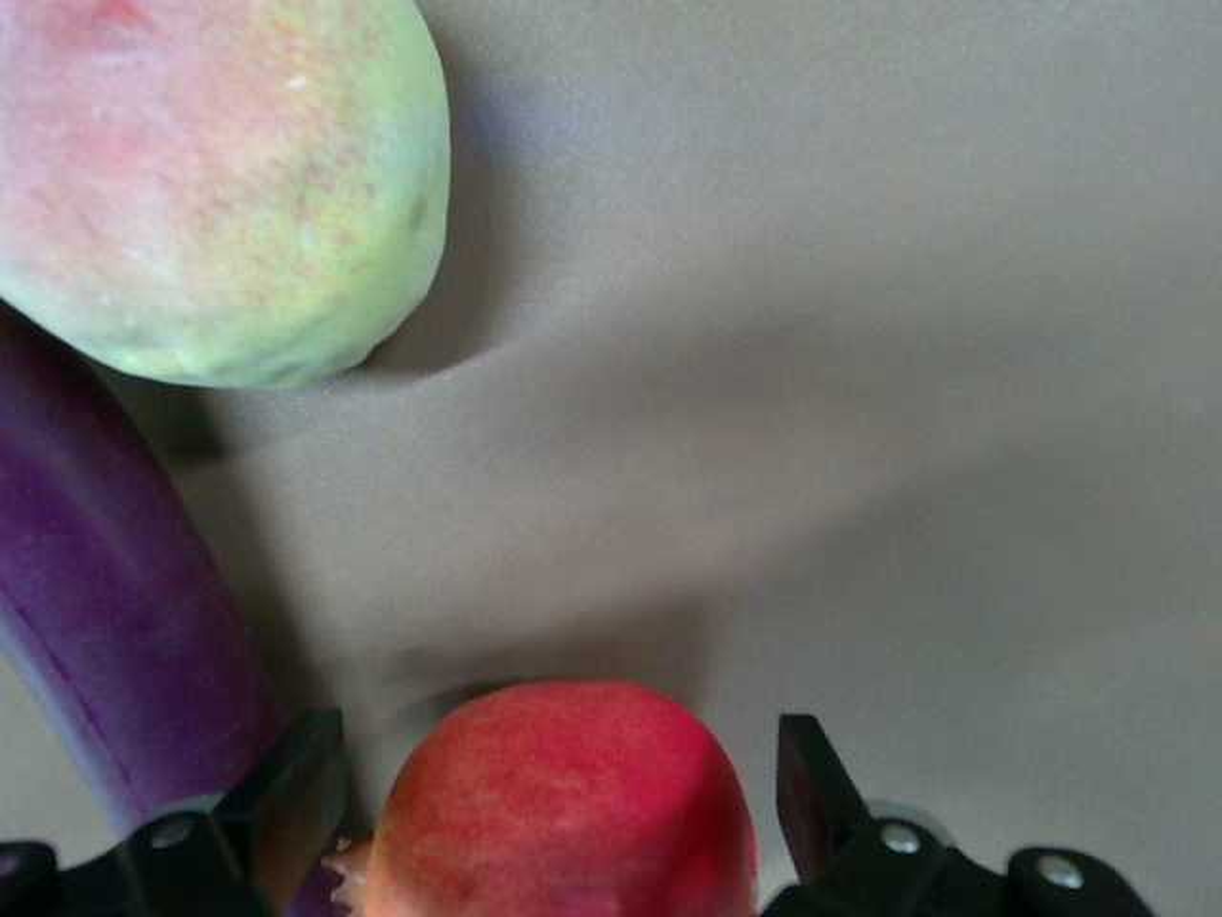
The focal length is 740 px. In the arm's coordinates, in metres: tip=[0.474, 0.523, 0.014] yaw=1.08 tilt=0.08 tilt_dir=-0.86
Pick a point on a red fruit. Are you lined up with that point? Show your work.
Red fruit: at (558, 799)
Going straight down, the gripper lands at: (567, 730)
Gap right in the image ≈ 0.002 m
Gap up in the image ≈ 0.010 m (as if seen from straight overhead; perspective puts the point's pixel below the landing spot)
Image right, in the arm's axes = (cos(yaw), sin(yaw)) = (cos(1.08), sin(1.08)) = (0.471, 0.882)
Image up, in the arm's axes = (-sin(yaw), cos(yaw)) = (-0.882, 0.471)
Move = gap right × image right + gap up × image up = 0.002 × (0.471, 0.882) + 0.010 × (-0.882, 0.471) = (-0.008, 0.006) m
New position = tip + move = (0.474, 0.523) + (-0.008, 0.006) = (0.466, 0.529) m
Length of the move = √((-0.008)² + 0.006²) = 0.010 m
Lined up (within 0.02 m)? 0.010 < 0.02, so yes
